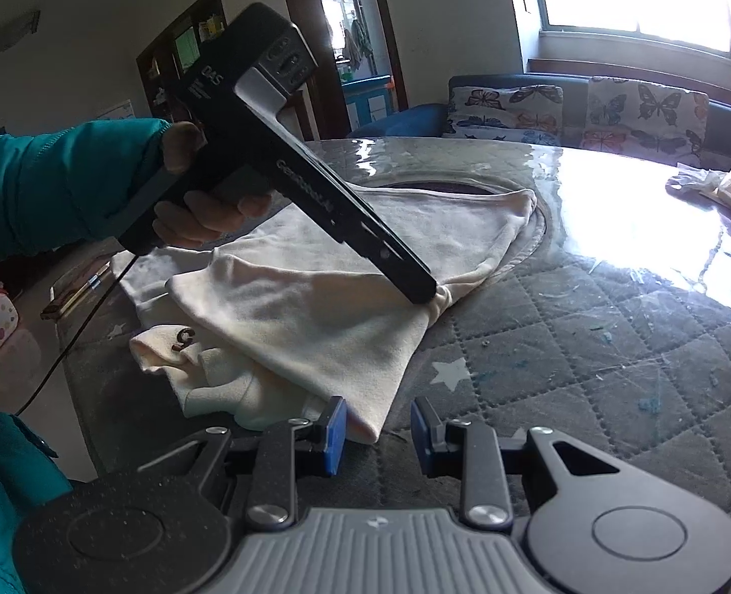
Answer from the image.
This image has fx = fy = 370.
Which is closest to the camera between the surface at <158, 391> and the surface at <404, 233>? -> the surface at <158, 391>
Camera-to-surface at <616, 243> range? -> 0.267m
Tell me the distance between the camera and the surface at <561, 160>. -> 0.459m
